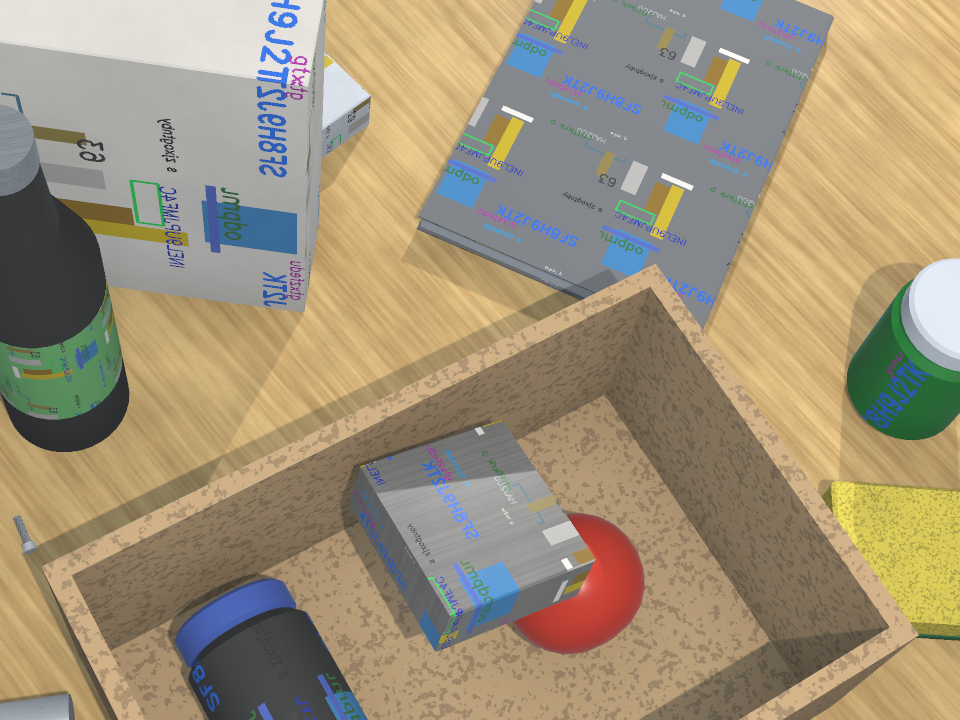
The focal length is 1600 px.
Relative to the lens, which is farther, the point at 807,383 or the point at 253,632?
the point at 807,383

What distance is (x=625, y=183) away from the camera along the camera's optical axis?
34.57 inches

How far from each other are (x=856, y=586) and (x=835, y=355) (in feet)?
0.687

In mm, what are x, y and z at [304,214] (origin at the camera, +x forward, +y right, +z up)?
(749, -82, 68)

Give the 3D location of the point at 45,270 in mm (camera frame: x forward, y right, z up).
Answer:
(651, -177, 36)

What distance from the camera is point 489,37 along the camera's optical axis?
929mm

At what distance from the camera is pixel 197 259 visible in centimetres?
79.7

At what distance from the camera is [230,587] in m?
0.763

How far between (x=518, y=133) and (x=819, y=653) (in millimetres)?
328

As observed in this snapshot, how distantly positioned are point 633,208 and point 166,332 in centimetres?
25.8

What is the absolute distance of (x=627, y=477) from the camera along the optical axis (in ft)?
2.666

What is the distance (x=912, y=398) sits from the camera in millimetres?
797

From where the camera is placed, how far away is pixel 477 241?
33.54 inches

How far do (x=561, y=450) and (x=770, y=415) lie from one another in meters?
0.115

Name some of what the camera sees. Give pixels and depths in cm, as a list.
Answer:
- jar [262, 659]: 69.1 cm
- box [469, 533]: 68.4 cm

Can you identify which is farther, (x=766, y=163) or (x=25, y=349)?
(x=766, y=163)

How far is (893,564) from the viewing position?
78.0 centimetres

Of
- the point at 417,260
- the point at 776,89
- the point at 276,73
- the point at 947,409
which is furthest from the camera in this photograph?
the point at 776,89
